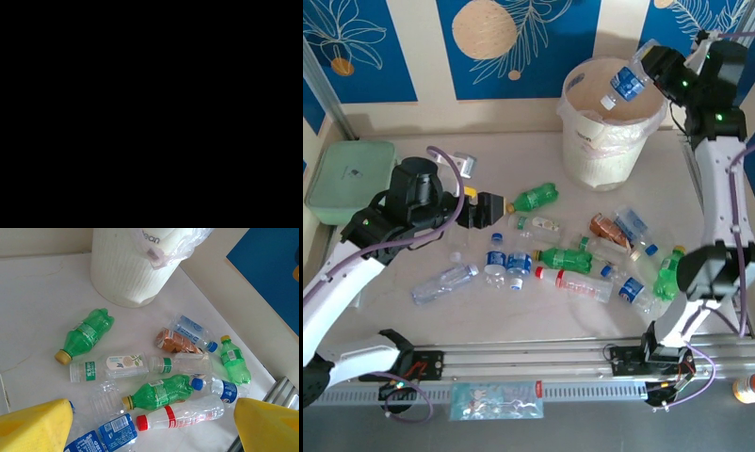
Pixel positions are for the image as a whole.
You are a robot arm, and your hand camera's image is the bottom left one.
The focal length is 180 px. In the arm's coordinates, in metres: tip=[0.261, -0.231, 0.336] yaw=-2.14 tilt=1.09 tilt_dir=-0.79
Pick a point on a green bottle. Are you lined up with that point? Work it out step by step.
Green bottle: at (161, 391)
Where the gripper would land if it went straight down: (89, 445)
Error right in the image: about 0.130 m
Error up in the image: about 0.106 m
Image right, in the arm's axes = (cos(yaw), sin(yaw)) = (cos(-2.14), sin(-2.14)) = (-0.539, -0.842)
Image up, in the arm's axes = (-sin(yaw), cos(yaw)) = (0.842, -0.539)
Move = error right * image right + error up * image up = 0.130 * (-0.539, -0.842) + 0.106 * (0.842, -0.539) = (0.019, -0.167) m
Goal = tip + move = (0.261, -0.231) + (0.019, -0.167) = (0.280, -0.398) m
Distance to move = sqrt(0.019^2 + (-0.167)^2) = 0.168 m
Lined up (within 0.02 m)? 0.168 >= 0.02, so no
